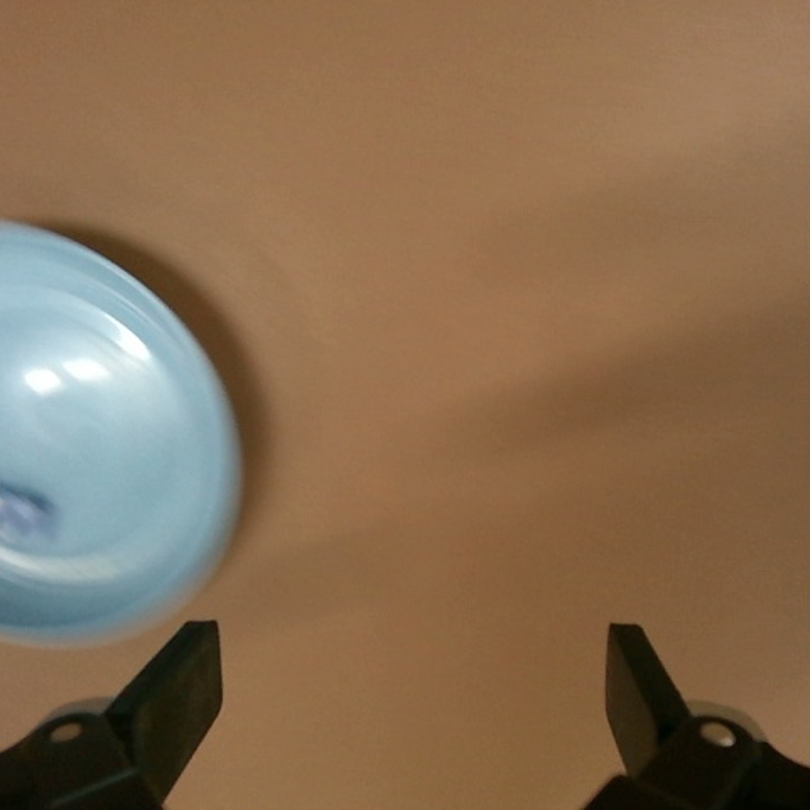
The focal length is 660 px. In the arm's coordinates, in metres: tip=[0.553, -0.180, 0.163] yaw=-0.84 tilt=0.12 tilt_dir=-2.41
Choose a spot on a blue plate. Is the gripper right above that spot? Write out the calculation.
Blue plate: pixel (75, 446)
Spot straight below the gripper: (433, 468)
Gap right in the image ~ -0.177 m
Gap up in the image ~ 0.017 m
Image right, in the arm's axes = (cos(yaw), sin(yaw)) = (cos(-0.84), sin(-0.84)) = (0.667, -0.745)
Image up, in the arm's axes = (-sin(yaw), cos(yaw)) = (0.745, 0.667)
Move = gap right * image right + gap up * image up = -0.177 * (0.667, -0.745) + 0.017 * (0.745, 0.667) = (-0.105, 0.143) m
New position = tip + move = (0.553, -0.180) + (-0.105, 0.143) = (0.448, -0.037) m
Distance to move = sqrt((-0.105)**2 + 0.143**2) = 0.177 m
Lined up (within 0.02 m)? 0.177 >= 0.02, so no
